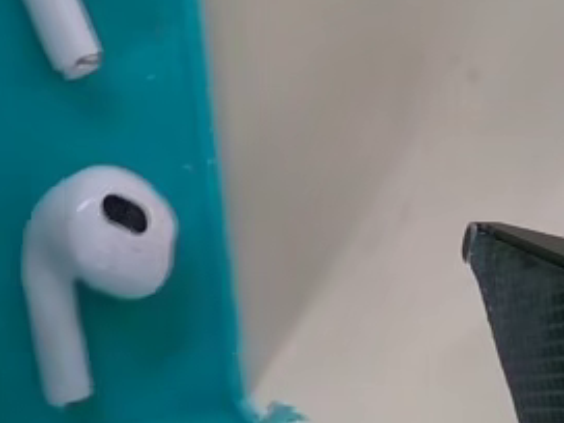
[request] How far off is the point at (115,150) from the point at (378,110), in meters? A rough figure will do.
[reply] 0.04 meters.
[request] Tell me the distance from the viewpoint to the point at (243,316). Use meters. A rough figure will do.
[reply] 0.12 meters.
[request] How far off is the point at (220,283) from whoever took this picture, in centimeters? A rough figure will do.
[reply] 12 centimeters.
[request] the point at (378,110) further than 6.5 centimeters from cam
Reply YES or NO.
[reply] YES.
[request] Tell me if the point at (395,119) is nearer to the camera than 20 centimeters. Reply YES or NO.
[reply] YES.
